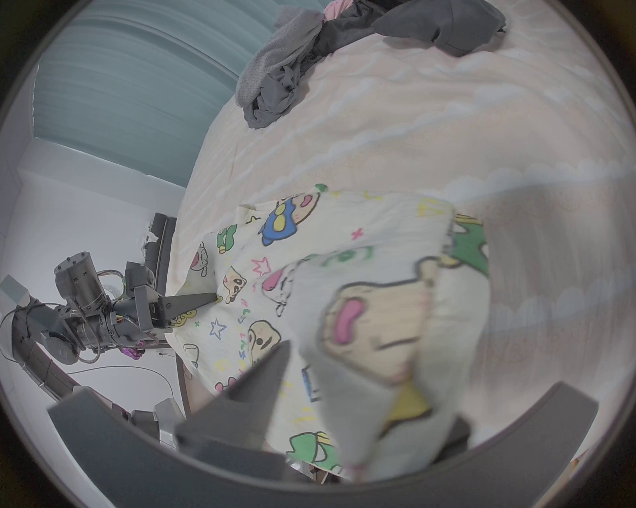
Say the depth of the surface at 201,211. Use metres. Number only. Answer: 0.413
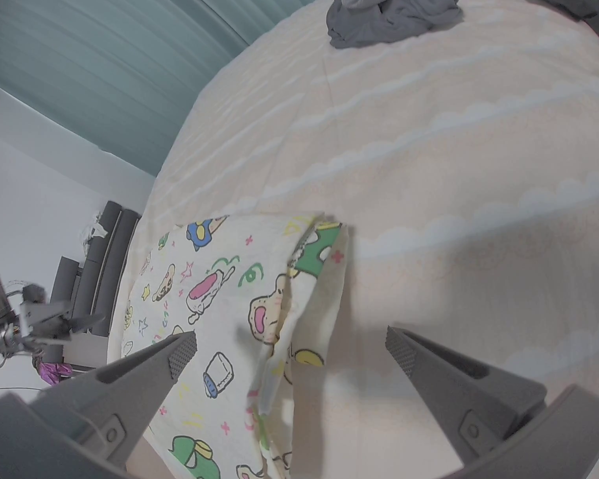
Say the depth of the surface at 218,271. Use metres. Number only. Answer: 0.141
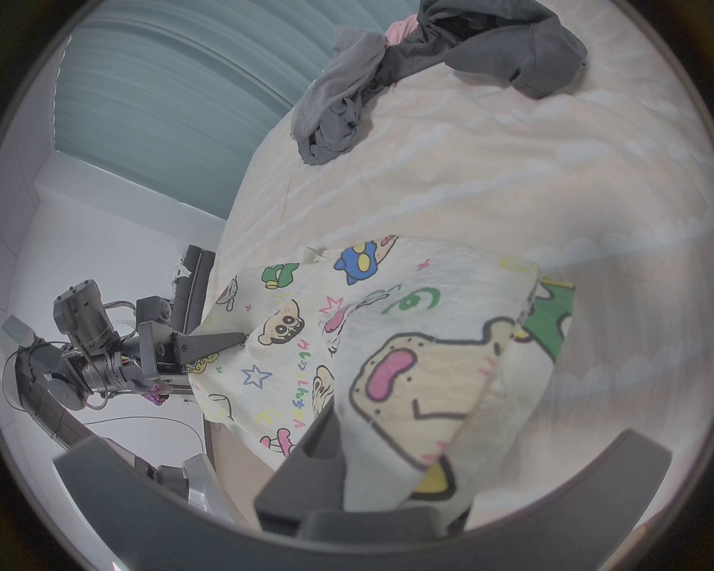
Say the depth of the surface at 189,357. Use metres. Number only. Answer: 0.142
